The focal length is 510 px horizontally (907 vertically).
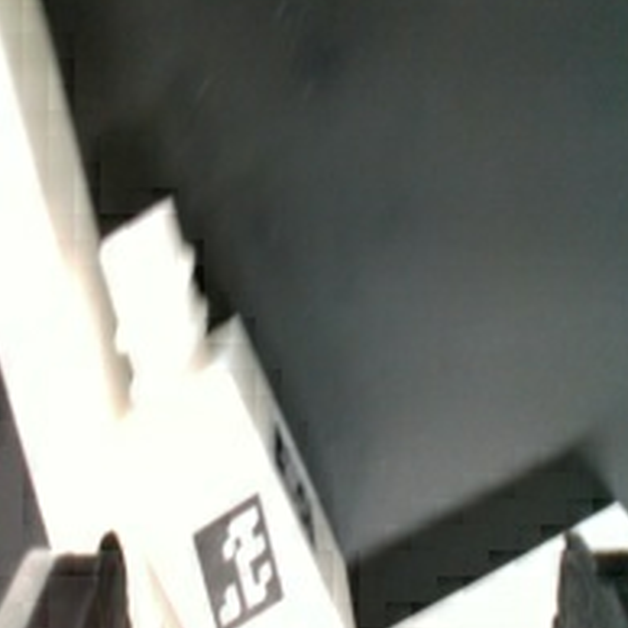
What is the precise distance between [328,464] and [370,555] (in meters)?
0.024

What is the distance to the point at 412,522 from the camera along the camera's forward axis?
17.8cm

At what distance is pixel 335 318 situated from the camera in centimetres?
16.7

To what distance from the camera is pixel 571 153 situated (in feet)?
0.542

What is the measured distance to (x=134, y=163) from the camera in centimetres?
15.5

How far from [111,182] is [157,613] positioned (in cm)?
7.3

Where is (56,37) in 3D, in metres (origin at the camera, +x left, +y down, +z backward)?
(0.075, -0.045, -0.149)

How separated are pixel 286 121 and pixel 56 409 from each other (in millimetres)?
79

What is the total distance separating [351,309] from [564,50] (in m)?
0.081

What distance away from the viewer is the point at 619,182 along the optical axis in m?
0.168

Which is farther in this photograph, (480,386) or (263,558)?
(480,386)

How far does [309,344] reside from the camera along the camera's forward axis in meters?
0.167

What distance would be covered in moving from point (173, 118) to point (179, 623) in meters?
0.084

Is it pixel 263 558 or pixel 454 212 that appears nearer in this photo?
pixel 263 558

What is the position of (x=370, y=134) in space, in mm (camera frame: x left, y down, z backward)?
(-18, -32, -159)

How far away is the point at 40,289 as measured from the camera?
13.1cm

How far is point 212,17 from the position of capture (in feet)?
0.498

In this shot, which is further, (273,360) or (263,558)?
(273,360)

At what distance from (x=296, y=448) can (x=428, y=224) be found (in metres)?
0.060

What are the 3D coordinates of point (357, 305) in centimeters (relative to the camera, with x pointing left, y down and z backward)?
(-1.4, -0.1, -16.7)

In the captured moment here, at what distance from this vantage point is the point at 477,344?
0.171 m
